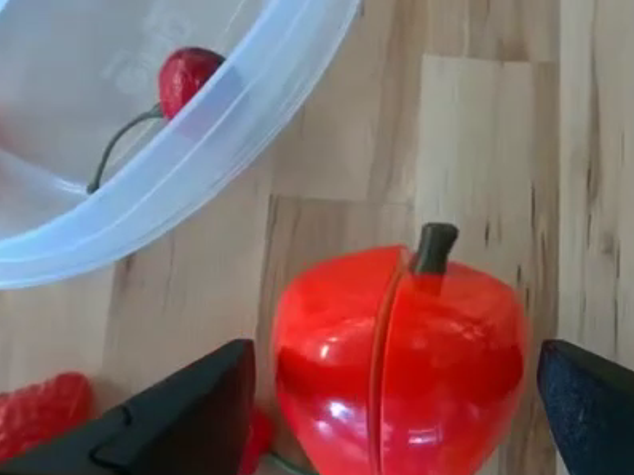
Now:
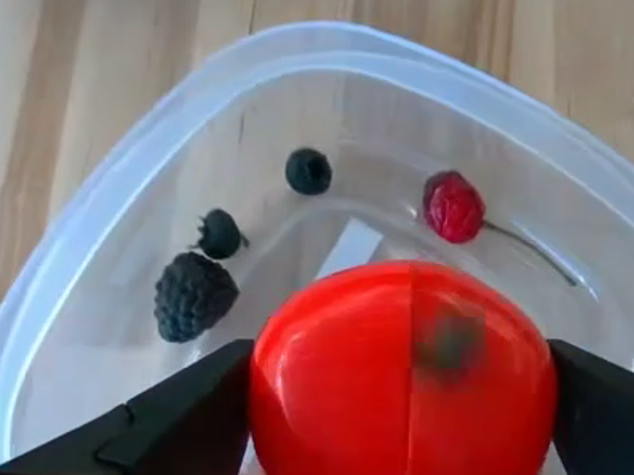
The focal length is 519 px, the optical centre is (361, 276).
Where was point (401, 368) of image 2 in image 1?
moved
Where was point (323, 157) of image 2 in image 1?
out of view
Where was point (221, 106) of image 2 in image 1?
out of view
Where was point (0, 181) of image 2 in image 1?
out of view
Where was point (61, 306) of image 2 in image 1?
out of view
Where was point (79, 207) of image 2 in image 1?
out of view
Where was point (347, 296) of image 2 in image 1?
moved
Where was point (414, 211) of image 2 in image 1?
out of view
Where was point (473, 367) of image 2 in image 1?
moved
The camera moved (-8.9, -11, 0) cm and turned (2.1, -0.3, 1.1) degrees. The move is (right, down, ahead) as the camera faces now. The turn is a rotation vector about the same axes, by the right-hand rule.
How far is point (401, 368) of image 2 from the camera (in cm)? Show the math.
Match in image 1: it moved, so can't triangulate
Depth by eye: about 8.3 cm
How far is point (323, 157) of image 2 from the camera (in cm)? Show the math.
Match in image 1: out of view, so can't triangulate
Depth by eye: about 17.5 cm
